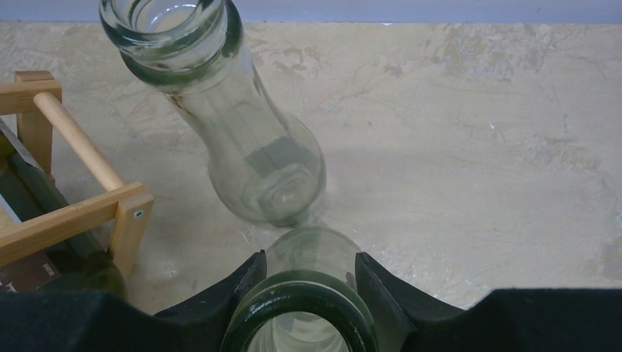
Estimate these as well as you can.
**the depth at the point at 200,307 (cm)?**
Approximately 7.7 cm.

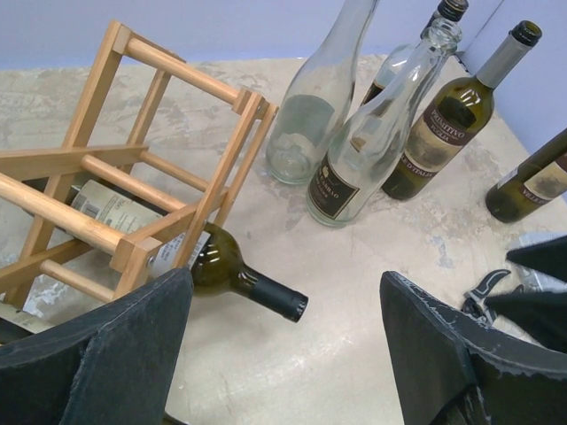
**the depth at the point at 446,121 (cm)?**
Approximately 46.9 cm.

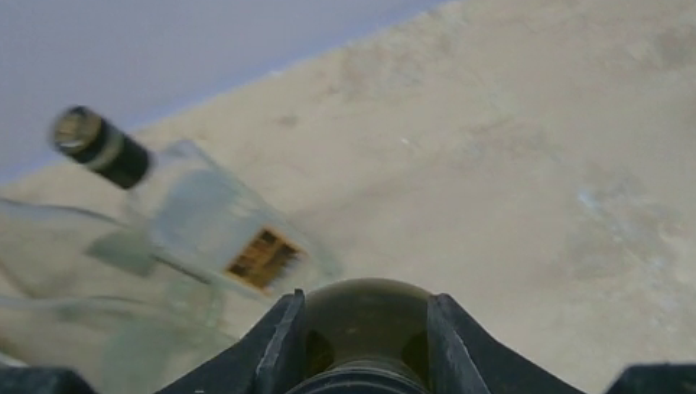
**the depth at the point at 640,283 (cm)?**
Approximately 45.5 cm.

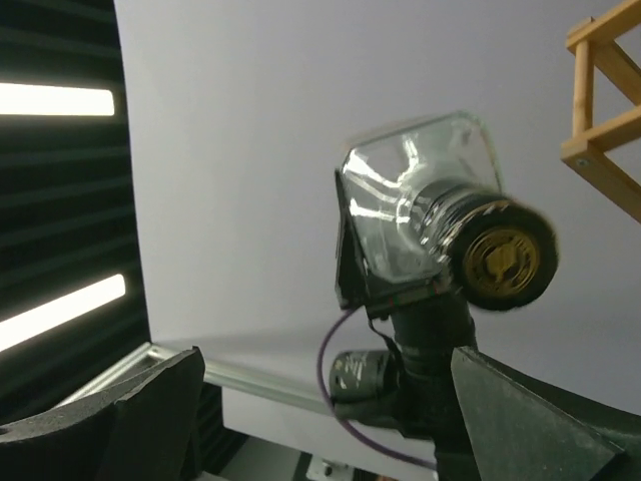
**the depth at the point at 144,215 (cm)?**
Approximately 85.6 cm.

